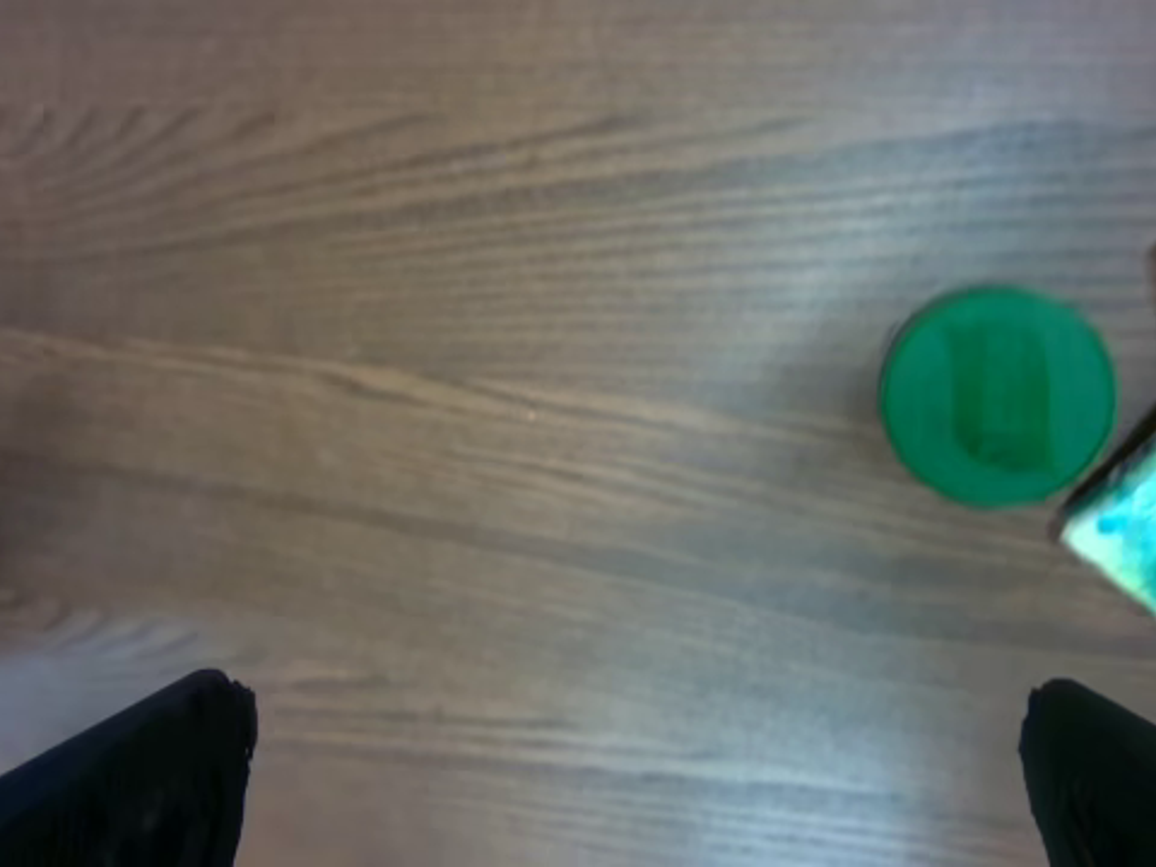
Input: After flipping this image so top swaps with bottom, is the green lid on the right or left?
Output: Right.
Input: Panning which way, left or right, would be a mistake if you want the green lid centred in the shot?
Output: Left.
